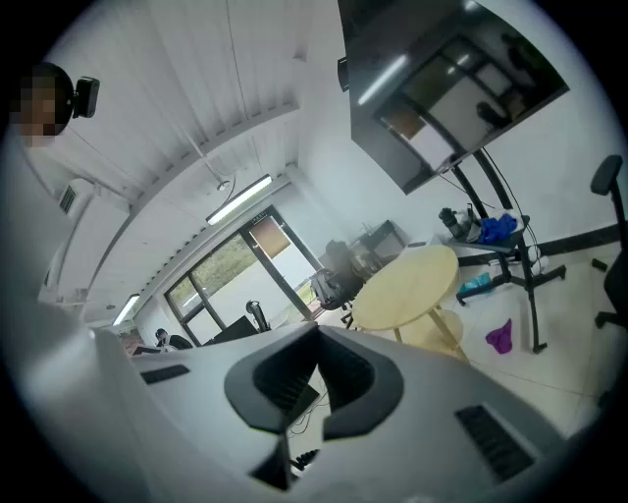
depth from camera for the spot at x=415, y=191
I need it in feet.
Answer:
~3.6 ft.
What distance separates the spot at x=258, y=262 from the camera (feet)?
Answer:
~9.3 ft.
What depth would a depth sensor at the camera report for the spot at x=420, y=212 (feet)?
Answer:
~4.0 ft.
Report the depth value at the spot at x=187, y=292. I need it in feet.
Answer:
~8.4 ft.
how far is the spot at x=372, y=304 from the spot at x=420, y=212 in real life
I need it in feet.
Answer:
~3.6 ft.
From where this photo was taken, how far away is the spot at x=341, y=168 (feet)?
Answer:
~5.6 ft.
How far are the spot at x=187, y=292 and the spot at x=304, y=264 from each other (feet)?
Answer:
~8.7 ft.
